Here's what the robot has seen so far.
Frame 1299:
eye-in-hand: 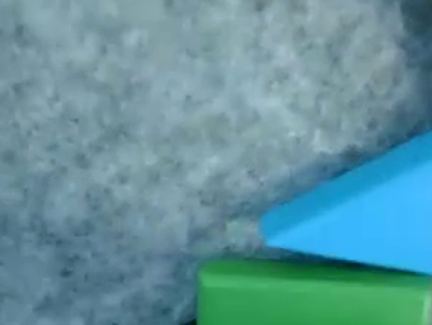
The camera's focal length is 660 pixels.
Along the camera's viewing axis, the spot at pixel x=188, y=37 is 9 cm out.
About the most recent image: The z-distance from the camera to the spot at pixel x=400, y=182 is 9 cm.
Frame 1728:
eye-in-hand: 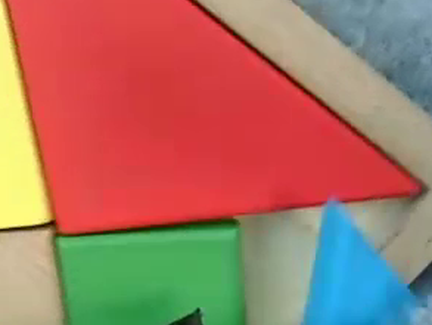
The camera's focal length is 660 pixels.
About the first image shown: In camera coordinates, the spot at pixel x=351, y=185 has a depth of 10 cm.
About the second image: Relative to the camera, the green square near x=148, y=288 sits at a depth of 13 cm.
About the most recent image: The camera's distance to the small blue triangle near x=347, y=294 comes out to 11 cm.
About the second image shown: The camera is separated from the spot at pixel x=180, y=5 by 12 cm.
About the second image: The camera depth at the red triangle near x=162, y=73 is 12 cm.
